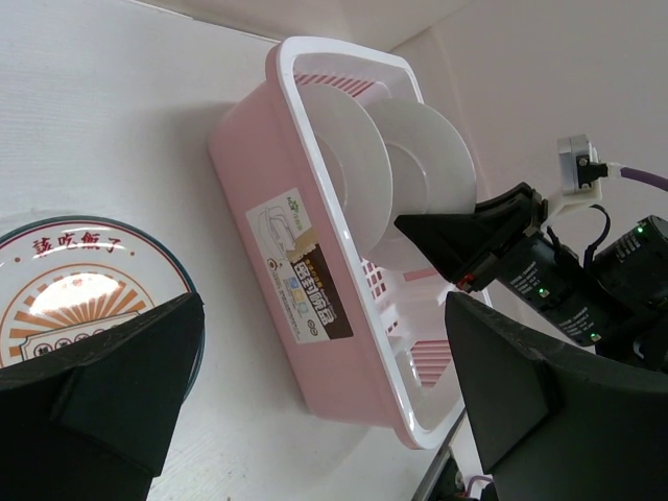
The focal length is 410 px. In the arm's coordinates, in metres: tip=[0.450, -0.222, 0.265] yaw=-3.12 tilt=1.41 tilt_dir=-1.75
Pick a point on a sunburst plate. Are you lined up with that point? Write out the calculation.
Sunburst plate: at (74, 292)
Spot straight below the gripper: (66, 370)
Offset right in the picture ≈ -0.010 m
Offset up in the picture ≈ 0.056 m
Picture right, in the arm's axes = (cos(yaw), sin(yaw)) = (cos(-3.12), sin(-3.12)) = (-1.000, -0.022)
Picture up, in the arm's axes = (-sin(yaw), cos(yaw)) = (0.022, -1.000)
Move = offset right × picture right + offset up × picture up = -0.010 × (-1.000, -0.022) + 0.056 × (0.022, -1.000) = (0.011, -0.056) m
New position = tip + move = (0.450, -0.222) + (0.011, -0.056) = (0.461, -0.278) m
Distance to move = √(0.011² + (-0.056)²) = 0.057 m
Lined up (within 0.02 m)? 0.057 ≥ 0.02, so no
